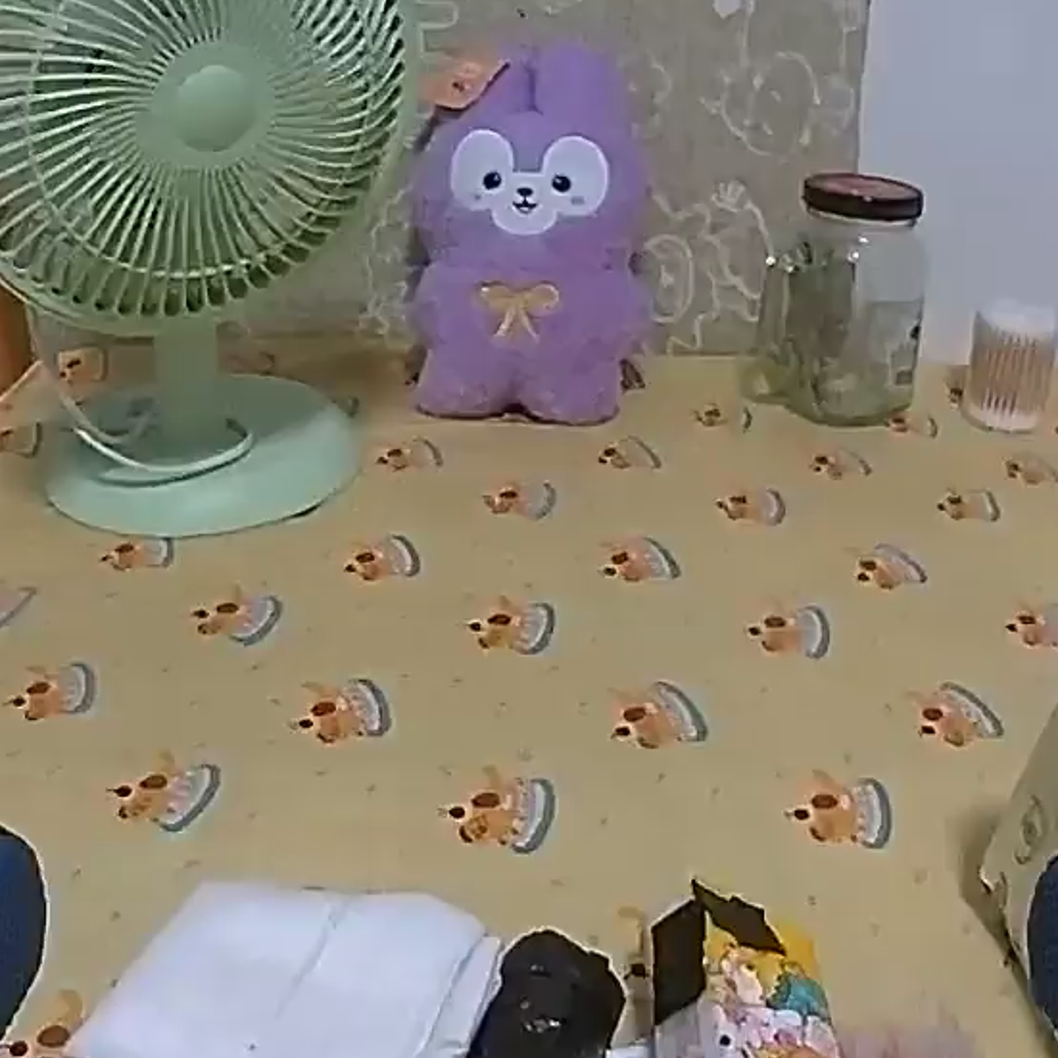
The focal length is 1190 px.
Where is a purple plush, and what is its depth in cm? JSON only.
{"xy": [536, 177], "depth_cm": 65.2}
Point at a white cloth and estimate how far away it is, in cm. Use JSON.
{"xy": [290, 1018], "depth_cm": 24.7}
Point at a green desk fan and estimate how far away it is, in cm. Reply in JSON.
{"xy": [173, 66], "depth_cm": 42.1}
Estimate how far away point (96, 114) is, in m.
0.420
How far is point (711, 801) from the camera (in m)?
0.393
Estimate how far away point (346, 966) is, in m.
0.260
